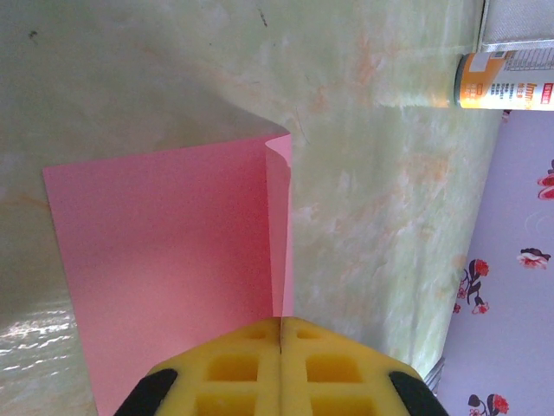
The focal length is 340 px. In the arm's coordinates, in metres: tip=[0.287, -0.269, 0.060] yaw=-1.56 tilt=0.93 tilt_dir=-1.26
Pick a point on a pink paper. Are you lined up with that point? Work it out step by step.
Pink paper: at (174, 237)
Going straight down, the gripper lands at: (182, 268)
Error right in the image ≈ -0.002 m
Error up in the image ≈ 0.012 m
Image right, in the arm's axes = (cos(yaw), sin(yaw)) = (cos(-1.56), sin(-1.56)) = (0.011, -1.000)
Image up, in the arm's axes = (-sin(yaw), cos(yaw)) = (1.000, 0.011)
Move = error right × image right + error up × image up = -0.002 × (0.011, -1.000) + 0.012 × (1.000, 0.011) = (0.012, 0.002) m
Goal = tip + move = (0.287, -0.269) + (0.012, 0.002) = (0.299, -0.267) m
Length of the move = √(0.012² + 0.002²) = 0.012 m
Lined up (within 0.02 m)? 0.012 < 0.02, so yes
